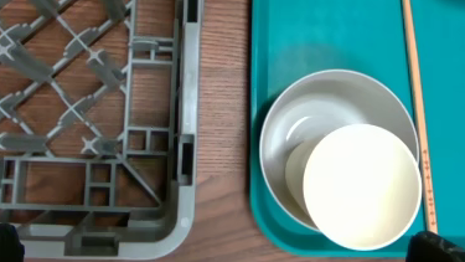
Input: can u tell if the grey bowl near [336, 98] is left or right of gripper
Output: right
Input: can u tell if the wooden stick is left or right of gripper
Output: right
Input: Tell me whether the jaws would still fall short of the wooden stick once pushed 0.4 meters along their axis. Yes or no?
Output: No
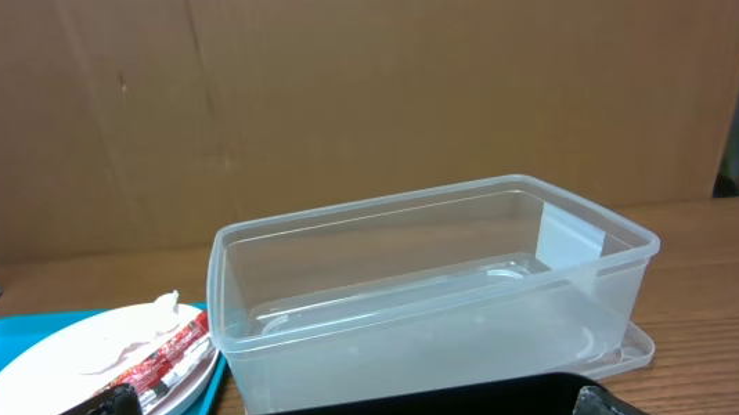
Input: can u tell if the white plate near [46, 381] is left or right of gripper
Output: left
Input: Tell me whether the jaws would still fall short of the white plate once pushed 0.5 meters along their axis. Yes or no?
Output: No
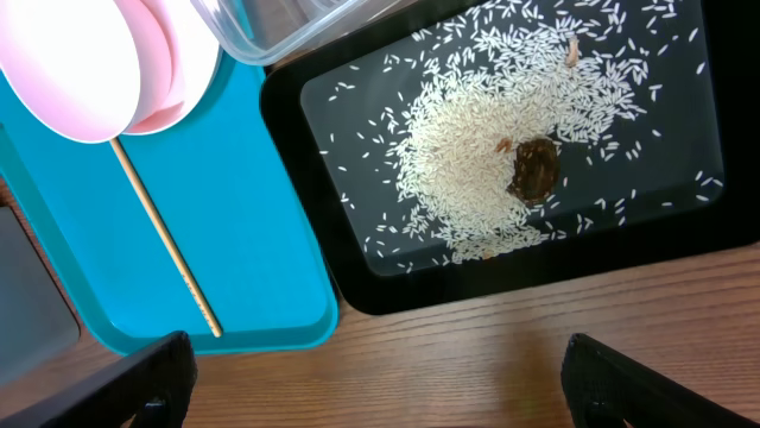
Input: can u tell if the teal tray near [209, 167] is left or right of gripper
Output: left
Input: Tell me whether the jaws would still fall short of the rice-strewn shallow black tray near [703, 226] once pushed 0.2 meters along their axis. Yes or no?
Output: No
